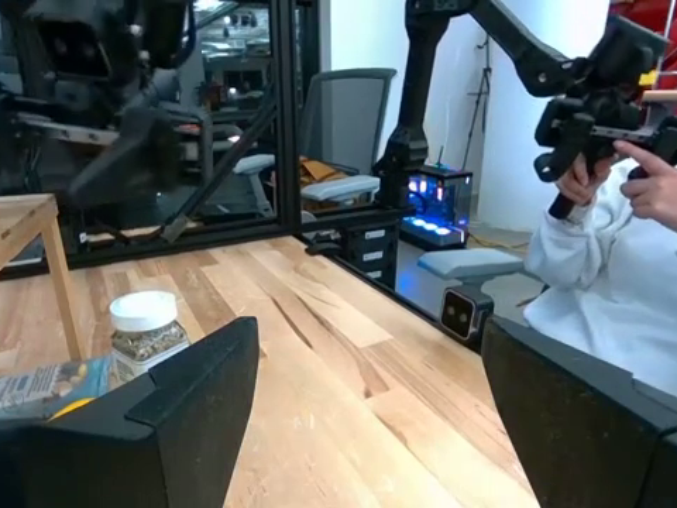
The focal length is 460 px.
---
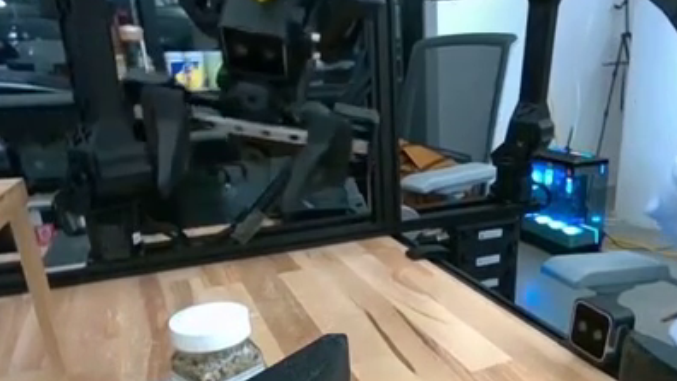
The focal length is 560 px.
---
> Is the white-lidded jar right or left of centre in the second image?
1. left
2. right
1
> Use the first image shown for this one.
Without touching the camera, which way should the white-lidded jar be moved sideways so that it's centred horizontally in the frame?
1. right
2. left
1
